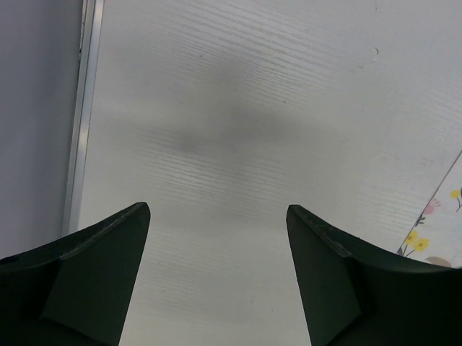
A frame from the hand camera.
| axial distance tip to the metal strip at (x=92, y=16) | 13.8 cm. |
| lateral gap to the metal strip at (x=92, y=16) | 9.4 cm left. |
